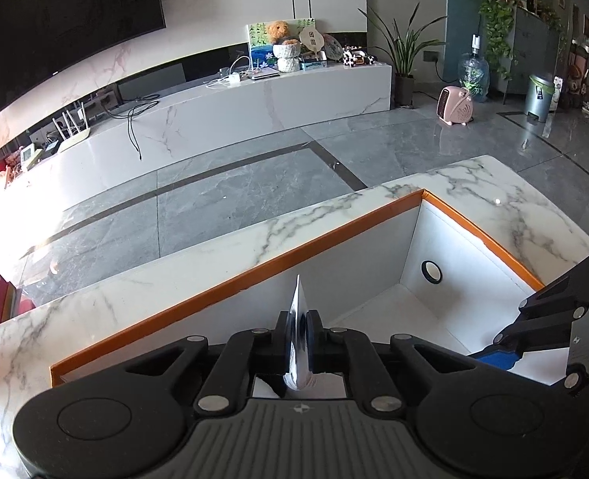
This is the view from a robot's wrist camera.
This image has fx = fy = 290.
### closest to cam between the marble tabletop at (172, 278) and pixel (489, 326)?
Pixel (489, 326).

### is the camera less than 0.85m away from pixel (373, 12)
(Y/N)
N.

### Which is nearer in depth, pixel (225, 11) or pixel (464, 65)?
Pixel (225, 11).

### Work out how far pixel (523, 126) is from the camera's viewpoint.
1.52m.

